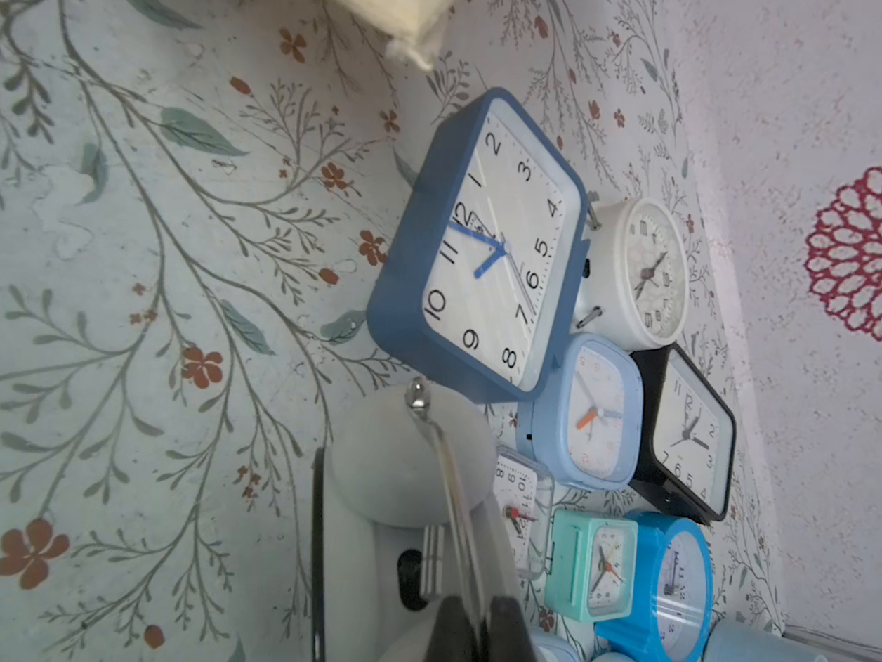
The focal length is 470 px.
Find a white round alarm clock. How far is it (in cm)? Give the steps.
Position in the image: (634, 284)
Endpoints: (623, 349), (653, 200)
Size in pixels = sqrt((653 - 623)^2 + (349 - 200)^2) = 152 px
True size ≈ 10.6 cm
Distance = focal length * true size / size in pixels = 470 * 10.6 / 152 = 32.8 cm
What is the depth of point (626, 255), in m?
0.313
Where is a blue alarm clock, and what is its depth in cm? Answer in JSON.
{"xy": [657, 635], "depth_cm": 32.5}
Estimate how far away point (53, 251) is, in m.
0.160
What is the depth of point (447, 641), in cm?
8.0
